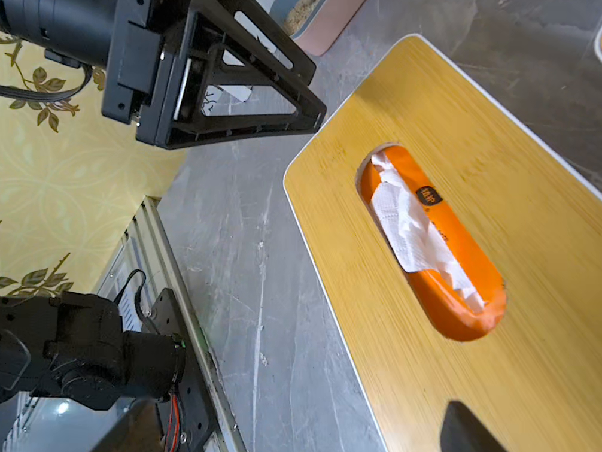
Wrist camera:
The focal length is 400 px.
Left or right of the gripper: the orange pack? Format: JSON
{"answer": "right"}
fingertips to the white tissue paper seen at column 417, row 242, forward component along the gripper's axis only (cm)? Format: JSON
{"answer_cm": 10.4}
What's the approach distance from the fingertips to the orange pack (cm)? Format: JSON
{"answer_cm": 7.1}
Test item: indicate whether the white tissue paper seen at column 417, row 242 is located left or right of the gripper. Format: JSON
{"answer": "right"}
